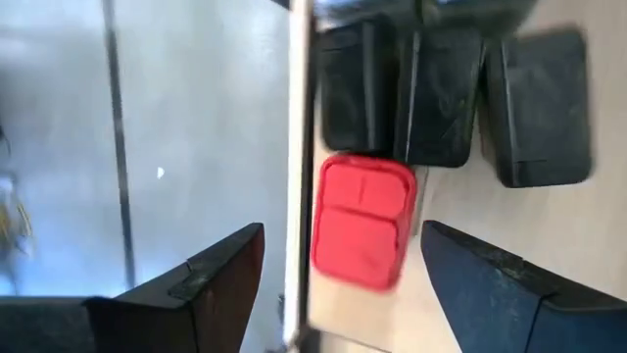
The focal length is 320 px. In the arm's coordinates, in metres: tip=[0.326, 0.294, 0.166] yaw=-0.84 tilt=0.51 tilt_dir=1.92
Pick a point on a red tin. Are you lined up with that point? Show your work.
Red tin: at (362, 221)
Going straight down, the gripper lands at: (375, 210)
Offset right in the picture ~ -0.005 m
Offset up in the picture ~ -0.006 m
Picture right, in the arm's axes = (cos(yaw), sin(yaw)) = (cos(-0.84), sin(-0.84)) = (0.667, -0.745)
Picture up, in the arm's axes = (-sin(yaw), cos(yaw)) = (0.745, 0.667)
Move = offset right * picture right + offset up * picture up = -0.005 * (0.667, -0.745) + (-0.006) * (0.745, 0.667) = (-0.008, 0.000) m
New position = tip + move = (0.326, 0.294) + (-0.008, 0.000) = (0.318, 0.294) m
Distance to move = sqrt((-0.008)**2 + 0.000**2) = 0.008 m
Lined up (within 0.02 m)? 0.008 < 0.02, so yes
